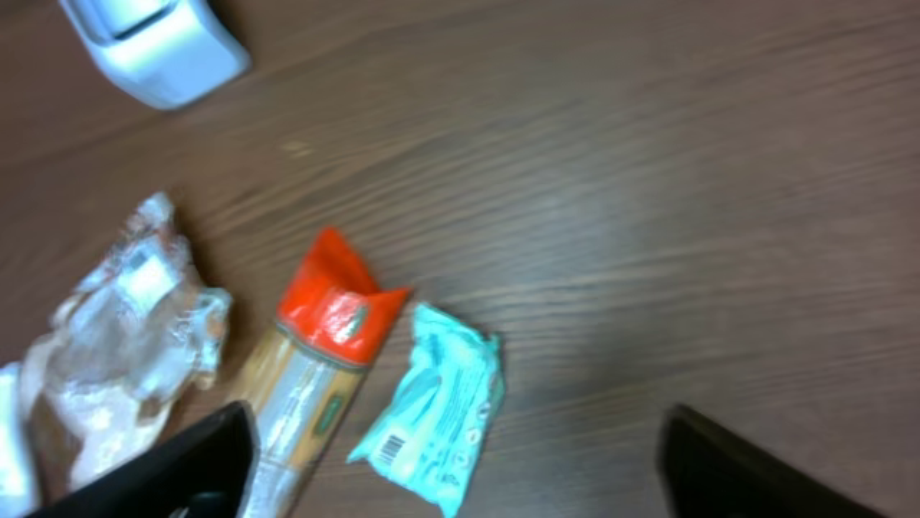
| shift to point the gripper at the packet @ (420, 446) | left 0.9 inches, then down 6.5 inches |
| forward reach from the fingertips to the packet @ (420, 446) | 6.0 inches |
